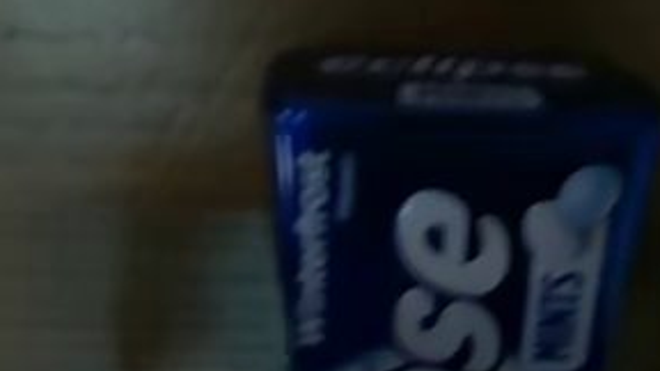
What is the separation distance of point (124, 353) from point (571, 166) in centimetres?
6.9

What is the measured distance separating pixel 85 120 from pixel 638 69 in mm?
67

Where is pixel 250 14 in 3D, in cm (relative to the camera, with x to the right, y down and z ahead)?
(-0.9, -2.0, 8.8)

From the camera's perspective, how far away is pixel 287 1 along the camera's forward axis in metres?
0.09

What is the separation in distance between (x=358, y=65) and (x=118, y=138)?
3.2 centimetres

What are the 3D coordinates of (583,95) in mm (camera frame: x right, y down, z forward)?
(25, -9, 71)

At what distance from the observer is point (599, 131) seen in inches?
2.56

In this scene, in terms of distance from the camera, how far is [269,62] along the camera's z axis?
89 millimetres

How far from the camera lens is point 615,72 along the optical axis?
0.08 m

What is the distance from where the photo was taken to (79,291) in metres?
0.10

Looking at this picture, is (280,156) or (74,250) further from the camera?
(74,250)

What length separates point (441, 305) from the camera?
7.1 centimetres

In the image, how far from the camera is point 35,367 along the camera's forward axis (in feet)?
0.35

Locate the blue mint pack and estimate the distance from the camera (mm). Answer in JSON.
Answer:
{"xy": [457, 342], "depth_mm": 73}

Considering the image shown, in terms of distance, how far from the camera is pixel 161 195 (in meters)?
0.10

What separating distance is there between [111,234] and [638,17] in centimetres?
7.1

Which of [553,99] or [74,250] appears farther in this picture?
[74,250]
